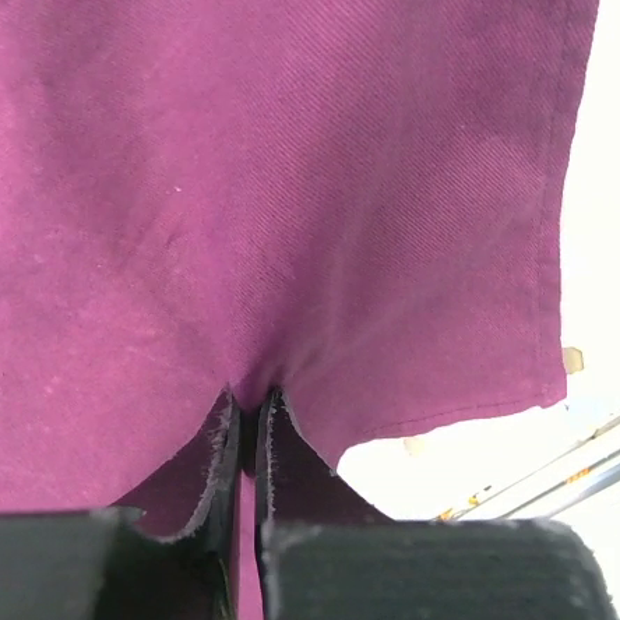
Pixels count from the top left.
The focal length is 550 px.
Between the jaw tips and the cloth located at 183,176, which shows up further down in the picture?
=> The jaw tips
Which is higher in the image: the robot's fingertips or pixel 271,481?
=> The robot's fingertips
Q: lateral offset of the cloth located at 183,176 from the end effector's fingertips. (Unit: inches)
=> Left by 0.8in
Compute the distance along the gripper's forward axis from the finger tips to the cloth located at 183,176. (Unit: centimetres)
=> 4.0cm
